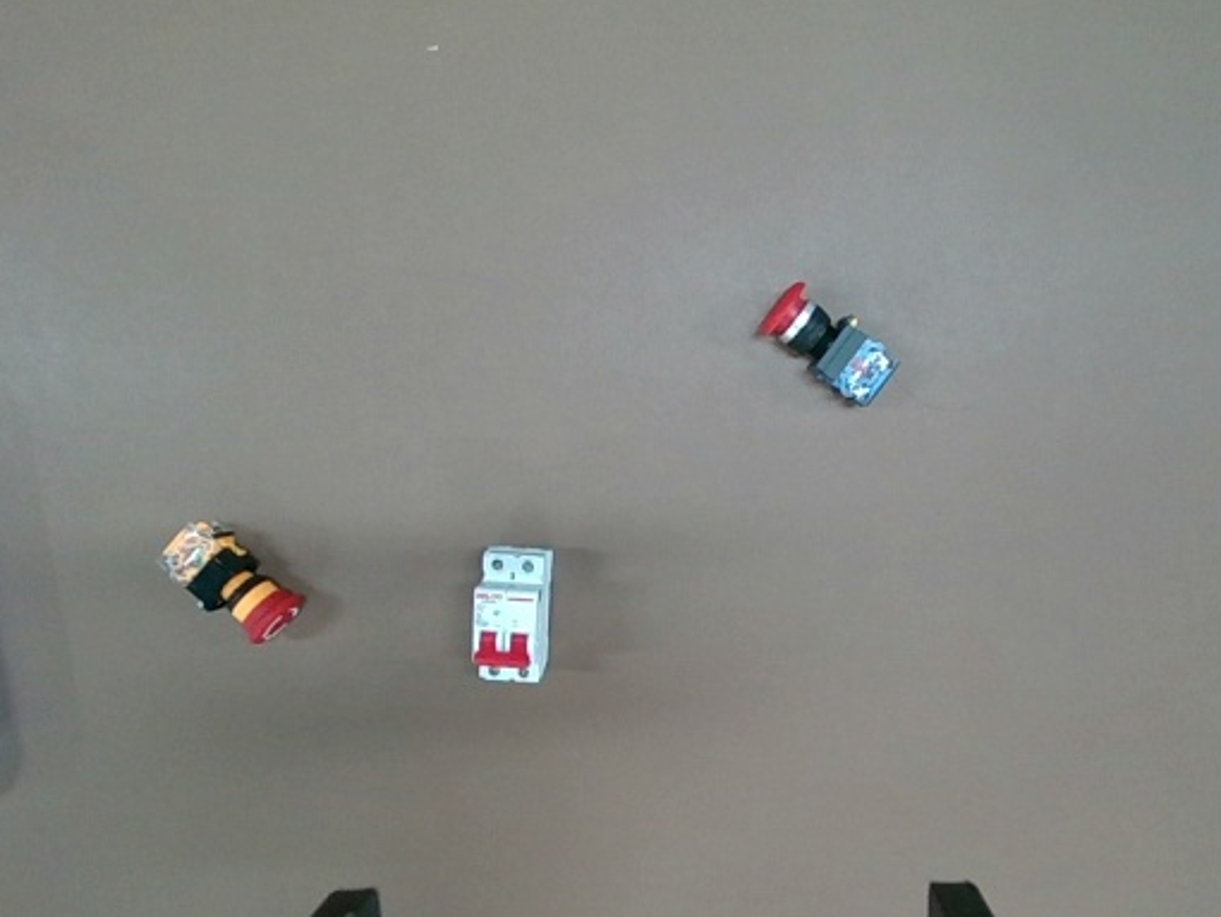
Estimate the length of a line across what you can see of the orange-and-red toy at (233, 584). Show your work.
Actual size ≈ 8.0 cm
Edge pixels: (179, 534), (281, 629)
Apparent size = sqrt((281 - 179)^2 + (629 - 534)^2) = 139 px
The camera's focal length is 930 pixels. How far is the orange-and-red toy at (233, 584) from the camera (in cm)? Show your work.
Distance = focal length * actual size / apparent size = 930 * 8.0 / 139 = 53.5 cm
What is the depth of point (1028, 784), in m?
0.619
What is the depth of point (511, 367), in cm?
55.8
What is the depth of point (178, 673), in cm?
58.1
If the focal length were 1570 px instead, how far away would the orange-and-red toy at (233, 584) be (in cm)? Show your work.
Distance = focal length * actual size / apparent size = 1570 * 8.0 / 139 = 90.4 cm
